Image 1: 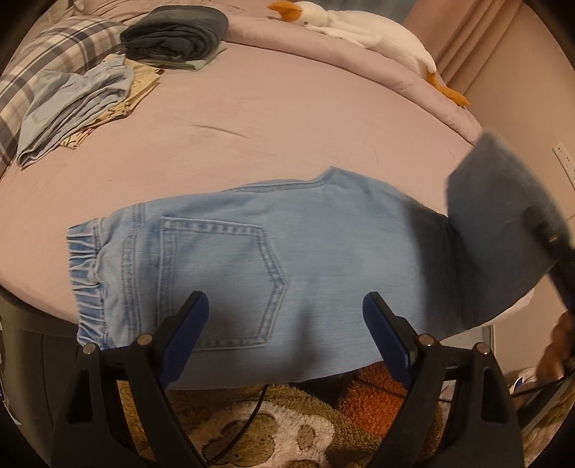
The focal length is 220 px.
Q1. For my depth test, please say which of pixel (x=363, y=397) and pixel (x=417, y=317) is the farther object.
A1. pixel (x=363, y=397)

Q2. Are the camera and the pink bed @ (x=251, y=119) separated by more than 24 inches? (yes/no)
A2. no

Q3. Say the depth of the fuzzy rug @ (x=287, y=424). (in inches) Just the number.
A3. 6.7

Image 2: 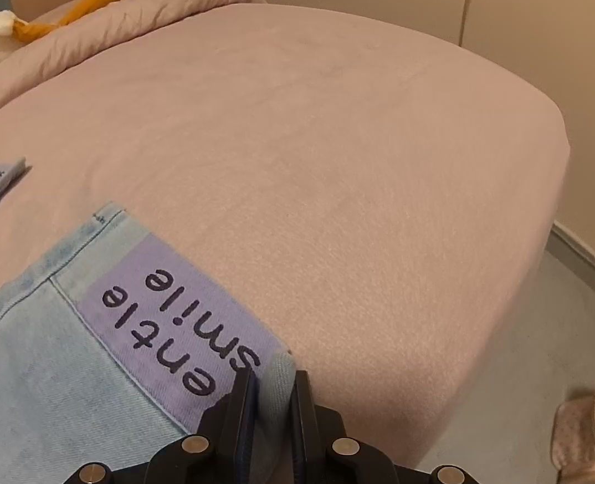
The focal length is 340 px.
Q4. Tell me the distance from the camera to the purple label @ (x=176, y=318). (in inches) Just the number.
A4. 4.7

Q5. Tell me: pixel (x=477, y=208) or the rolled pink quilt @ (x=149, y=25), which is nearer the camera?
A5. pixel (x=477, y=208)

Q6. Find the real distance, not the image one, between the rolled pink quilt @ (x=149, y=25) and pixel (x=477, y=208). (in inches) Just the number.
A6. 24.4

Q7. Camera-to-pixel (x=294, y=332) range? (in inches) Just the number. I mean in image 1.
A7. 6.6

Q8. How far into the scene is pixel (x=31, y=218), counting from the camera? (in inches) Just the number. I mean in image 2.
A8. 6.6

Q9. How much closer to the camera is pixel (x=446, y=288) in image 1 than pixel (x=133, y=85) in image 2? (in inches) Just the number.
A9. 2.3

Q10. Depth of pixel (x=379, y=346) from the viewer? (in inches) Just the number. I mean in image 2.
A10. 4.6

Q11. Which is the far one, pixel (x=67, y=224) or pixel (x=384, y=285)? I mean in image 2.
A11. pixel (x=67, y=224)

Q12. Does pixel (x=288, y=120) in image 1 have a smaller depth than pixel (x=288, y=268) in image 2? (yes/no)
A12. no

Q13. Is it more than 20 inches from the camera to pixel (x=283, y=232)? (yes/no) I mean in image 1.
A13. no

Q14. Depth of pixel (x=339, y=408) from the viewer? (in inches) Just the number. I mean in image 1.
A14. 9.7

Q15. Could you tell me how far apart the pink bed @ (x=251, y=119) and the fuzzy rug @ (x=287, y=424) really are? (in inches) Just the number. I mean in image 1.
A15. 14.9

